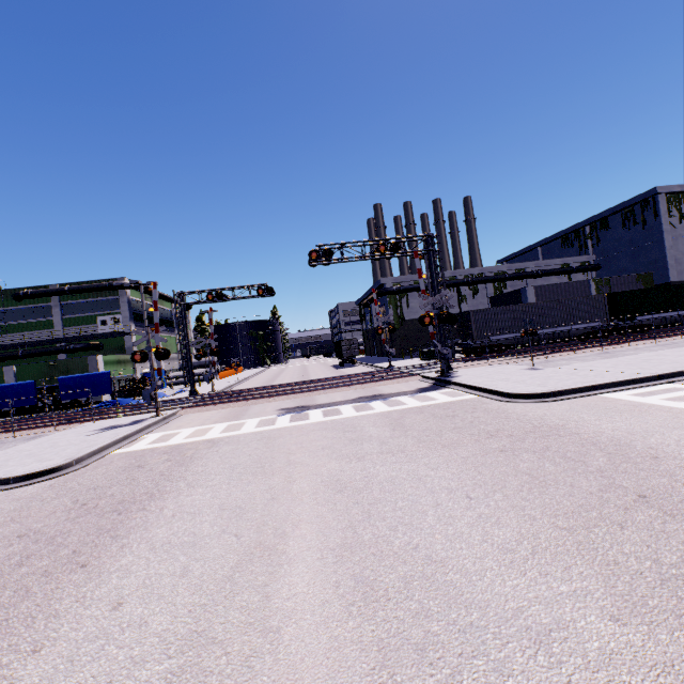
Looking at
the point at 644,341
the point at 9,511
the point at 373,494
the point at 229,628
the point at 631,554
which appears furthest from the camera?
the point at 644,341

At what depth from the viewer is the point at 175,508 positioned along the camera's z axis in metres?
6.98

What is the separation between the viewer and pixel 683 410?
29.3 feet

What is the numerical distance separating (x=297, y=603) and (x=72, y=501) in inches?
288

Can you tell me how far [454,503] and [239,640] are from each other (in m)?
3.66

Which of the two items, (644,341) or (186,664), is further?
(644,341)

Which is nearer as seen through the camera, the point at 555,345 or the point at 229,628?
the point at 229,628

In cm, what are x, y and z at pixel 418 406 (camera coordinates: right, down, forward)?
(309, 262, 1384)

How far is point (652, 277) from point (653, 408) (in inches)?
1710

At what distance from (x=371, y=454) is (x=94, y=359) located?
38.1 metres

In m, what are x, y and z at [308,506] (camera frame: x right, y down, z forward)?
(-0.62, 3.02, 6.30)

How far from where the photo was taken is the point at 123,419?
1973 centimetres

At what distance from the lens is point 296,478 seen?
7.76 m

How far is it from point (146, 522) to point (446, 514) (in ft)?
18.1

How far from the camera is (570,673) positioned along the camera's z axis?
9.00ft

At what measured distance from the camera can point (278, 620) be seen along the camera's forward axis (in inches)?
145

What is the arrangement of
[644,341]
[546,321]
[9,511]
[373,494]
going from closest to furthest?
[373,494] < [9,511] < [644,341] < [546,321]

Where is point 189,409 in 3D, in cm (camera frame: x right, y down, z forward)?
(-930, 415, 2089)

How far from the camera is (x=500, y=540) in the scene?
4.56 meters

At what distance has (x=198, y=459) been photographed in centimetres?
1040

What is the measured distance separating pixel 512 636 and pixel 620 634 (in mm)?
911

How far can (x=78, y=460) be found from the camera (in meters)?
11.5

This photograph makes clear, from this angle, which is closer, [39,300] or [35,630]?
[35,630]
